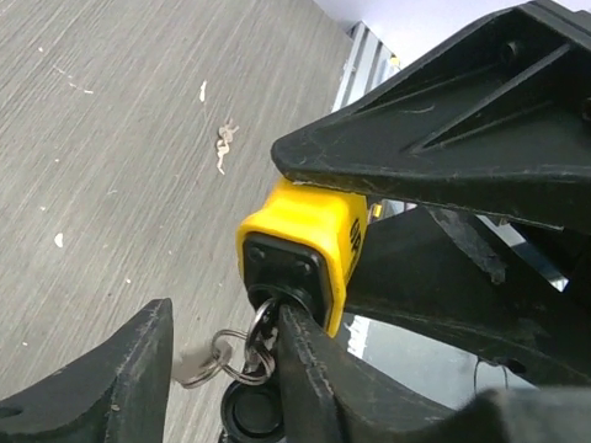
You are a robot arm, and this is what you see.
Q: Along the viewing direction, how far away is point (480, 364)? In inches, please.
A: approx. 27.8in
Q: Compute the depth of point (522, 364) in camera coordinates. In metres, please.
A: approx. 0.172m
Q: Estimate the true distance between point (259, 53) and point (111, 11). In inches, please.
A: approx. 7.4in
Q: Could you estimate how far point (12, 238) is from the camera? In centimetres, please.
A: approx. 36.7cm
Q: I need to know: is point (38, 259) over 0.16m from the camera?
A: yes
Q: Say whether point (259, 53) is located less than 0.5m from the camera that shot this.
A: no
